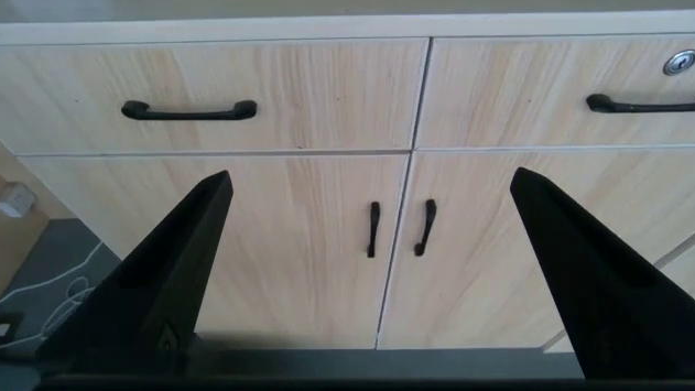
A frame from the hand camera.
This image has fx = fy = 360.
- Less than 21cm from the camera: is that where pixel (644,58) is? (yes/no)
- no
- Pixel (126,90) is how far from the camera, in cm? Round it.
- around 34cm
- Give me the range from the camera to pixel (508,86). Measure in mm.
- around 349mm
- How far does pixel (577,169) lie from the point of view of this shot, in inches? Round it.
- around 18in
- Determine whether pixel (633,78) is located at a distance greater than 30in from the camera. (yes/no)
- no
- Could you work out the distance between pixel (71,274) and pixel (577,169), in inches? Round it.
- around 59in
